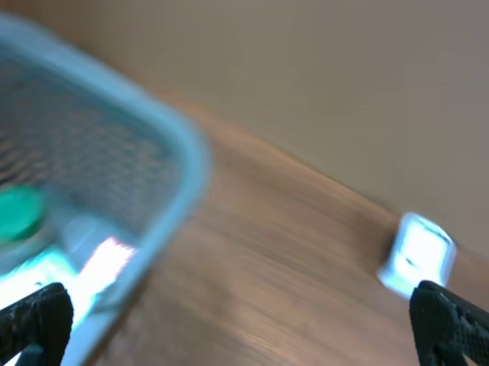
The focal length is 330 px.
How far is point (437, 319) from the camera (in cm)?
8.1
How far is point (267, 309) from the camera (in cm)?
53.2
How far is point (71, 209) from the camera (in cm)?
48.6
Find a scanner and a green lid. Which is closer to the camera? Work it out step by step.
Scanner: at (418, 253), depth ~ 58.2 cm
Green lid: at (8, 216), depth ~ 38.4 cm
Depths: 38.4 < 58.2
Answer: green lid
